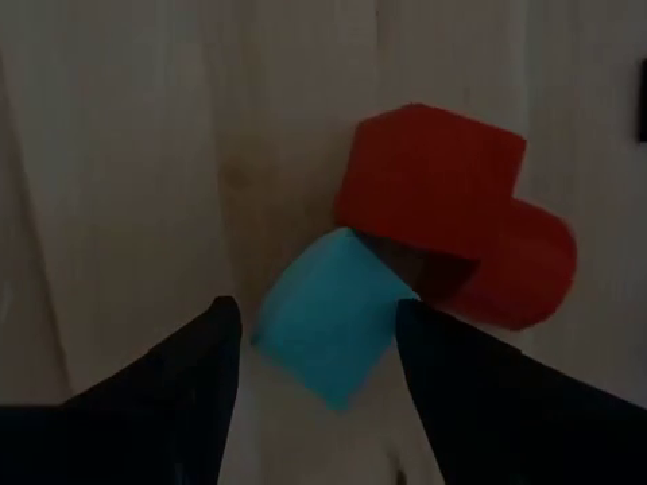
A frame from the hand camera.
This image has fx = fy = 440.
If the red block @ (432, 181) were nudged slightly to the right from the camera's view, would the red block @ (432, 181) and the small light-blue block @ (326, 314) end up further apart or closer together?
further apart
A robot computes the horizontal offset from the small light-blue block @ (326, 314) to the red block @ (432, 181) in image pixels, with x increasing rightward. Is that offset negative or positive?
positive
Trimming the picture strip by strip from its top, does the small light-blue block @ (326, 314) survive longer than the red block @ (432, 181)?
yes
